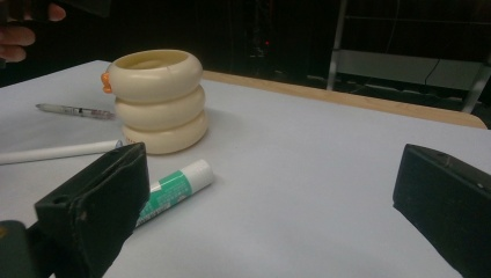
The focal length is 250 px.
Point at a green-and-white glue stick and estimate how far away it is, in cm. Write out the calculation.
Position in the image: (187, 181)
Opposite edges: (163, 179), (176, 202)
Span in the image = √((176 - 163)² + (202 - 179)²) = 26 px
True span ≈ 2.3 cm
Depth = focal length × true span / span in the image = 250 × 2.3 / 26 = 22.1 cm
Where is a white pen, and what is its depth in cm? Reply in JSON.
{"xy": [77, 111], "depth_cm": 37.6}
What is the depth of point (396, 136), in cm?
31.1
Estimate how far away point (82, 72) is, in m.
0.560
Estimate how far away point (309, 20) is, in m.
1.679
